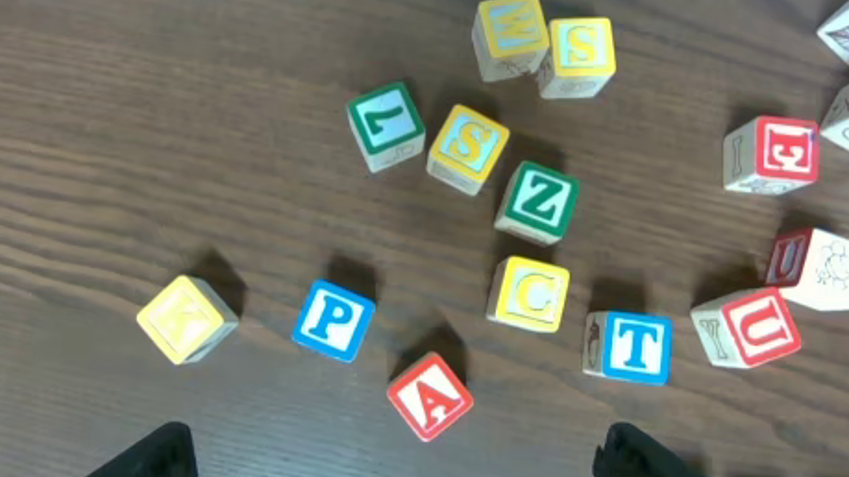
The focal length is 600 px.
If someone said the camera shows the yellow cube at pixel (528, 300) on the gripper's right, would you disagree or agree?
Answer: Agree
Fill the blank with left or right so the sentence is incorrect for the camera view: 'The gripper is not to the ___ of the yellow block at pixel (511, 15).'
Answer: Left
